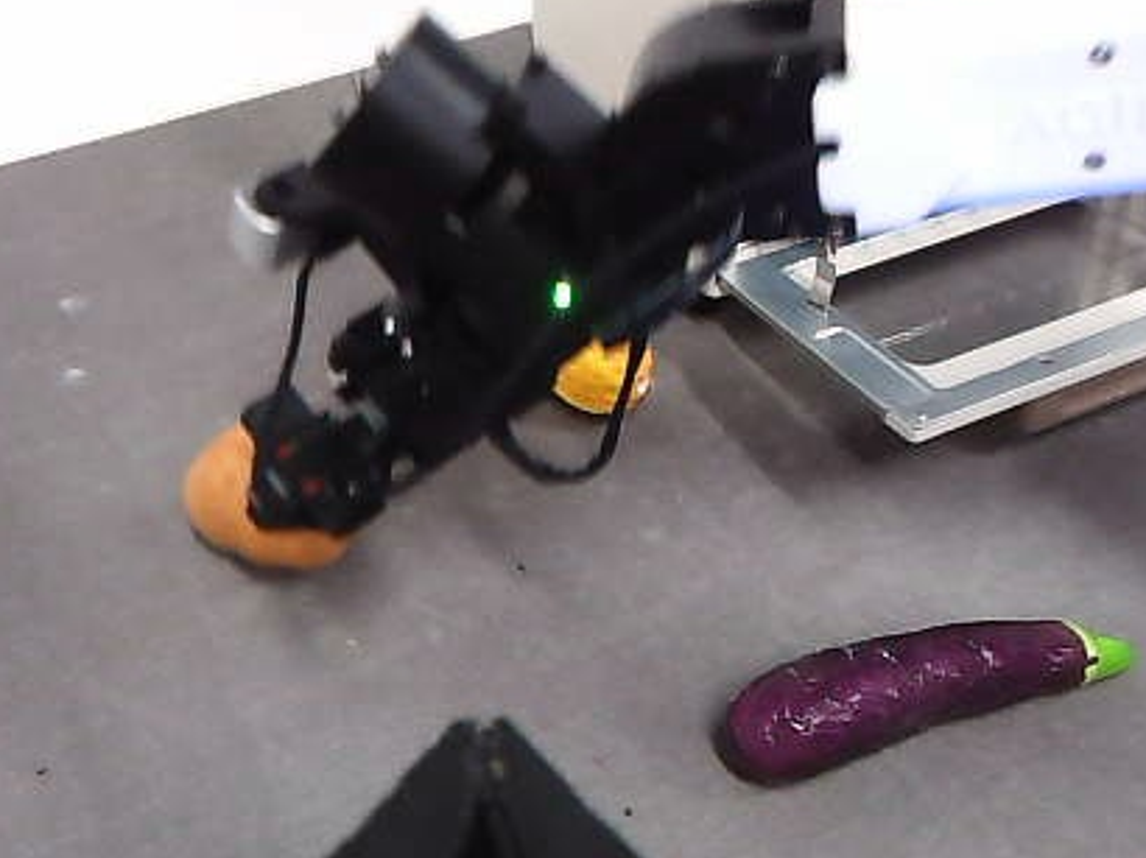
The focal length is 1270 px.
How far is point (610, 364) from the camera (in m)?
0.615
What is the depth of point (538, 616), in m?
0.548
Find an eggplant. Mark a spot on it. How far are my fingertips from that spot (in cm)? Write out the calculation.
Where the fingertips would meet: at (489, 809), depth ≈ 12.3 cm
Eggplant: at (834, 705), depth ≈ 46.2 cm
Forward = object depth - fingertip depth = 46.2 - 12.3 = 33.9 cm
Right of the fingertips ≈ 12.8 cm
Down from the fingertips ≈ 4.3 cm
Distance = √(forward² + right² + down²) = √(33.9² + 12.8² + 4.3²) = 36.5 cm
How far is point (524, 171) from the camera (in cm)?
38.7
